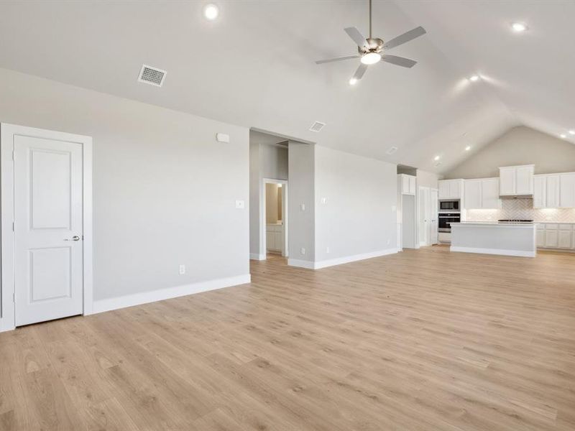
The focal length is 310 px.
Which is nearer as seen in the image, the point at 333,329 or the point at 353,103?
the point at 333,329

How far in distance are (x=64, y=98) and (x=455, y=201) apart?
12.3 metres

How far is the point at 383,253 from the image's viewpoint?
30.2ft

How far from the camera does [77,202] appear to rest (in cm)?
371

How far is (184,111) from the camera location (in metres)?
4.60

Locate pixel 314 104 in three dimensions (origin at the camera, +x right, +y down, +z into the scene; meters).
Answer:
(0.48, -1.98, 5.56)

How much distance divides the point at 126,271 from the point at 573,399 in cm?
449

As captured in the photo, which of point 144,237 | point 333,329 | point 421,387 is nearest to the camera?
point 421,387

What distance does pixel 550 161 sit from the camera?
1048 cm

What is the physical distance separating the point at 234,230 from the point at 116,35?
314 centimetres

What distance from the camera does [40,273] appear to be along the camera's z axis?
3.49m

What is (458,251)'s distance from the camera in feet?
32.7

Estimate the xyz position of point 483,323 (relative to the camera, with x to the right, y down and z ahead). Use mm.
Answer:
(2161, 1194, 3472)

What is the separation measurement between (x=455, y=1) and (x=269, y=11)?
1.99 meters

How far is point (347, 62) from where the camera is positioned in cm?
483

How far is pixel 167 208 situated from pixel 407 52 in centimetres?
445

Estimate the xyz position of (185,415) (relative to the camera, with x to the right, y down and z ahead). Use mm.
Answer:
(-611, 1200, 1862)

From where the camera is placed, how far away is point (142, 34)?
3.32 meters

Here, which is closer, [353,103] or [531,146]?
[353,103]

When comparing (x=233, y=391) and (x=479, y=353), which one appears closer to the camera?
(x=233, y=391)

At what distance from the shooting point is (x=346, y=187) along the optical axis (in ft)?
25.5

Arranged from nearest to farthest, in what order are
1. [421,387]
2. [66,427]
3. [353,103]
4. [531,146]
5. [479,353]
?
[66,427] < [421,387] < [479,353] < [353,103] < [531,146]

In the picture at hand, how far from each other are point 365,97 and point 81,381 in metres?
5.77
